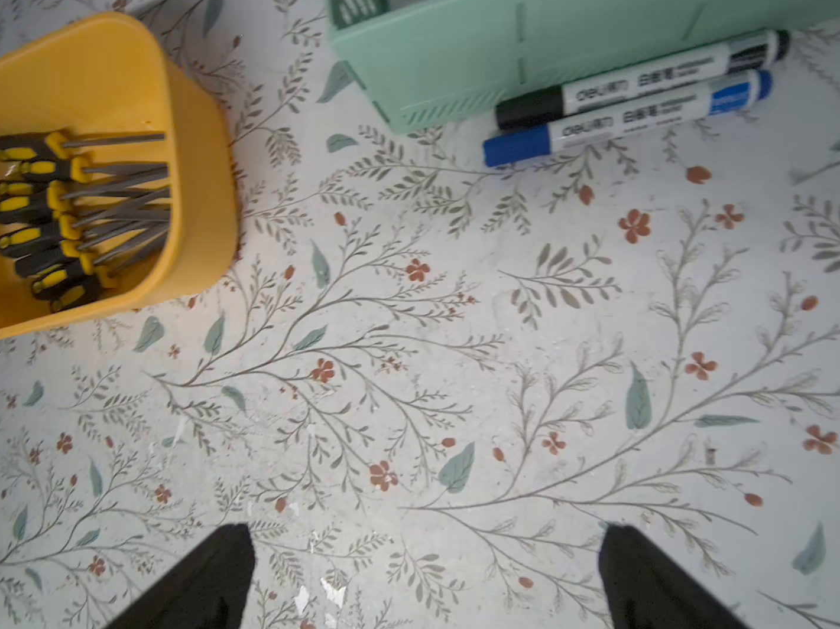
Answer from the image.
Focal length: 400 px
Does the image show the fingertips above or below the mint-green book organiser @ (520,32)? Below
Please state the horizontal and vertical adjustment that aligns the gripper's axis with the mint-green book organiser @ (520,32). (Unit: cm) Right 4.0 cm; up 11.7 cm
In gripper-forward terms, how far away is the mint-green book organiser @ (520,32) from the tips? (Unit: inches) 6.2 in
